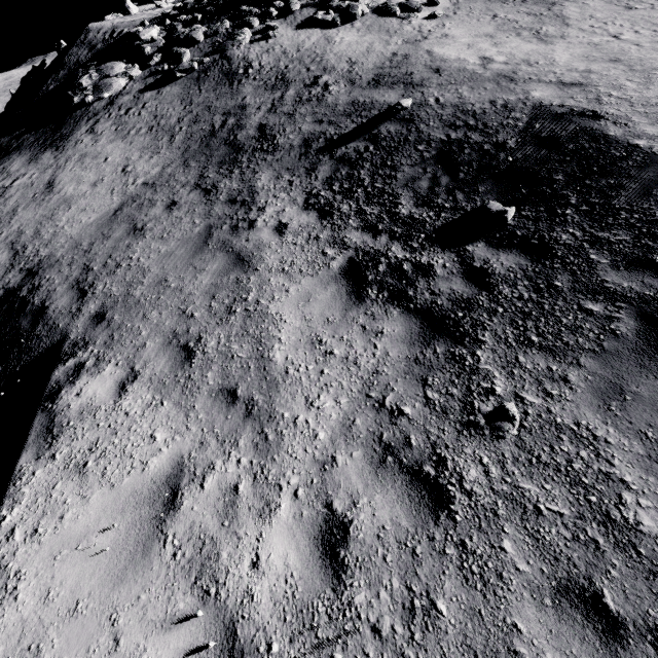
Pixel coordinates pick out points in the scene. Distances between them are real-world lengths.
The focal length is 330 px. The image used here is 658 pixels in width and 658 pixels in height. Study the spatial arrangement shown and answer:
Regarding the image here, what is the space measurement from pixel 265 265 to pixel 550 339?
4.73 m

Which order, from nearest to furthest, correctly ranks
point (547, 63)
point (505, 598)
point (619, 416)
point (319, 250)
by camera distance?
point (505, 598), point (619, 416), point (319, 250), point (547, 63)

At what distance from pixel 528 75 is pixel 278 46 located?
35.7 feet

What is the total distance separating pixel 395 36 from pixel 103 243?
1415 centimetres

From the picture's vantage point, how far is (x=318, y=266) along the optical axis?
6016 mm

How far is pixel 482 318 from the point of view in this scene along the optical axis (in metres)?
4.51

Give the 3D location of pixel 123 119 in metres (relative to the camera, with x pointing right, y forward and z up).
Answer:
(-8.41, 13.49, 8.58)

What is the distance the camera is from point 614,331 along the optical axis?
3.83 metres

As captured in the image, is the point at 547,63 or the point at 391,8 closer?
the point at 547,63

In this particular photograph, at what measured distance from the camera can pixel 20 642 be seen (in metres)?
2.89

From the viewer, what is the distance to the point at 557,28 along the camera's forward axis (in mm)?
11719

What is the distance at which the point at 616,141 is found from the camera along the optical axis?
6.09 metres

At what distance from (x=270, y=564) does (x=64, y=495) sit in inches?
109

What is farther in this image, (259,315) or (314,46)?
(314,46)

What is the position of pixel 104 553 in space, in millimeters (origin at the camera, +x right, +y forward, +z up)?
(-2288, 3352, -2288)

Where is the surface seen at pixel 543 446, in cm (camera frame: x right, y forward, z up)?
(209, 321, -115)

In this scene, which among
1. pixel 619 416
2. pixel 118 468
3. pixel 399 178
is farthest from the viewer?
pixel 399 178

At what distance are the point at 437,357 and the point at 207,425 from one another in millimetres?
3171

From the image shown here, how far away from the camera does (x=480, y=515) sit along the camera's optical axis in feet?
9.71

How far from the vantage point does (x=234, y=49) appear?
1465cm

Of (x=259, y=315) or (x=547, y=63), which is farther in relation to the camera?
(x=547, y=63)

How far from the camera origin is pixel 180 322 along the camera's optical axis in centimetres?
594

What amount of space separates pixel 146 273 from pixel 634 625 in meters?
8.68
